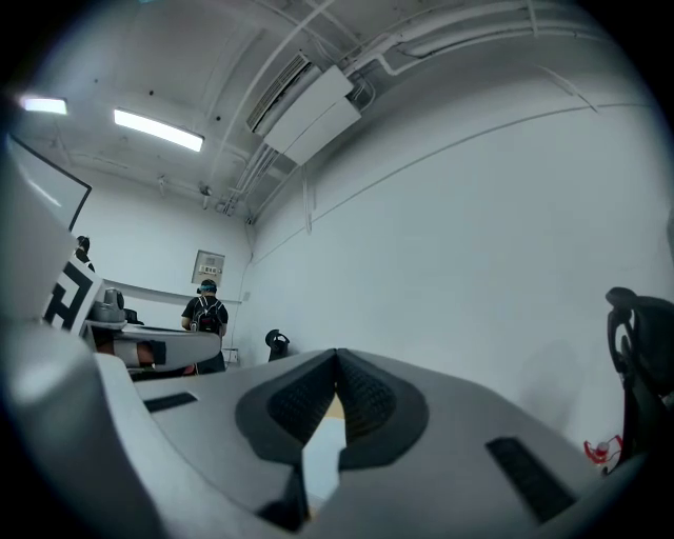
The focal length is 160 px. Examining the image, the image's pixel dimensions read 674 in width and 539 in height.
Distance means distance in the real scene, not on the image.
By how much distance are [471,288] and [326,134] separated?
5.579 ft

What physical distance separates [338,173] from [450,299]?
4.742 feet

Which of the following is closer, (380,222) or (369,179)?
(380,222)

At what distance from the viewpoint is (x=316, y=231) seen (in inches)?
57.10

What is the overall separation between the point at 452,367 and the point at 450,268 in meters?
0.455

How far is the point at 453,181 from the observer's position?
2.267ft

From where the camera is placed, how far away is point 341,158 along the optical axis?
57.47 inches

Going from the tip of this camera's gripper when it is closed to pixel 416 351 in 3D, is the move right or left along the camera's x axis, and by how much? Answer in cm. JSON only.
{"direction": "right", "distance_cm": 39.1}

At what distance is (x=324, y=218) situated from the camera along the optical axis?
1.404 meters

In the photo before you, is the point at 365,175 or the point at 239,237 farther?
the point at 239,237

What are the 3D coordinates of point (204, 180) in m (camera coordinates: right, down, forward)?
(-2.154, -1.428, 1.922)

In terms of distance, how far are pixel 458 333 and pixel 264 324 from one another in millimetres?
1962

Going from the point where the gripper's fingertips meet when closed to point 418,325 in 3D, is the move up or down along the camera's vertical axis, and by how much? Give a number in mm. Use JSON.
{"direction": "down", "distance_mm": 227}

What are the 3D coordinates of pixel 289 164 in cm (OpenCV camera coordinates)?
(-70.1, -148.8, 198.3)

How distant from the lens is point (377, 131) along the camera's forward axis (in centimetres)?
118.2

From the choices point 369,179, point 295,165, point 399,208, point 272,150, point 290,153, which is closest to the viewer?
point 399,208

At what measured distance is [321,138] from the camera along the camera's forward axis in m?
1.305

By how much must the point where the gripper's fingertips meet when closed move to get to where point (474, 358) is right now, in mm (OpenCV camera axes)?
(587, 329, 393)

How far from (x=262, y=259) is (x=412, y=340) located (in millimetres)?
2223

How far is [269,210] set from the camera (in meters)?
2.519

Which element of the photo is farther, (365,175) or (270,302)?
(270,302)

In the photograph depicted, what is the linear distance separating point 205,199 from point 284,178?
1434 mm

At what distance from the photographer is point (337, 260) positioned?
1.191 m

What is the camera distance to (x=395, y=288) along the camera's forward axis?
0.835 m

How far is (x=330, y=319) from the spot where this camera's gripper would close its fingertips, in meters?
1.064

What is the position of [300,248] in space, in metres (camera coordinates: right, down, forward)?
(-0.380, -0.201, 1.579)

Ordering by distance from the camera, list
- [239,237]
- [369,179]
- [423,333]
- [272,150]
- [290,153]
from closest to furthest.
1. [423,333]
2. [369,179]
3. [290,153]
4. [272,150]
5. [239,237]
